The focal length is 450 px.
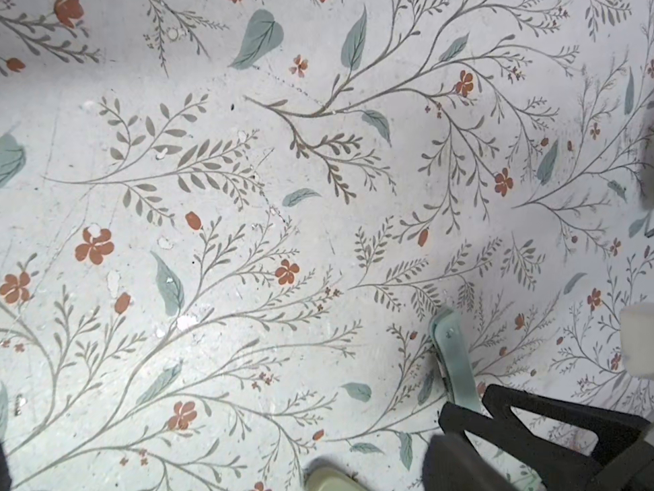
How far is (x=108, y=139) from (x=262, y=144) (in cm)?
7.5

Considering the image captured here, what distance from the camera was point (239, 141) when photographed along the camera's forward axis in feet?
0.71

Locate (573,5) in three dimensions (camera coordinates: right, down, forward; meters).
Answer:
(0.166, -0.158, 0.348)

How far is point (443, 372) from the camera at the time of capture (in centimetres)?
33.8

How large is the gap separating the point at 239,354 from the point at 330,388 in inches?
2.61

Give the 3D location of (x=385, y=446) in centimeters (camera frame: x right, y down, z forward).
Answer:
(3.3, 12.0, 31.7)

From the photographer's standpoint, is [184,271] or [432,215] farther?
[432,215]

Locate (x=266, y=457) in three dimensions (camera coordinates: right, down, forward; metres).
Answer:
(-0.036, 0.111, 0.263)

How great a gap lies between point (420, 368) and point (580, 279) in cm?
17.7

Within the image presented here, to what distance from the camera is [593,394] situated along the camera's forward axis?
0.46 meters

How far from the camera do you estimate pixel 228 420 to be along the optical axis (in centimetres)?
24.3

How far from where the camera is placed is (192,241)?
0.21 metres

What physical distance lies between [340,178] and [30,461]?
0.20 meters

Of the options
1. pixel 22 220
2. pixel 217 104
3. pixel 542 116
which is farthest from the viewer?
pixel 542 116

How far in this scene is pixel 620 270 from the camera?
45.5 centimetres

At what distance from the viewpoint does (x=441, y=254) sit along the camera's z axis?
314 mm

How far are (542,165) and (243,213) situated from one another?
238 millimetres

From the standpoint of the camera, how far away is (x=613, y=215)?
1.416 feet

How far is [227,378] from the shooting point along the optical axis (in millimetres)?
238

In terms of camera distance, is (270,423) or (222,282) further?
(270,423)

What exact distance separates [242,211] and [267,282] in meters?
0.04

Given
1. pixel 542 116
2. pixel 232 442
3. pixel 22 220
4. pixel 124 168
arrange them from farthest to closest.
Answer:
pixel 542 116 → pixel 232 442 → pixel 124 168 → pixel 22 220

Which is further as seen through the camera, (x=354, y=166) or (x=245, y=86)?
(x=354, y=166)
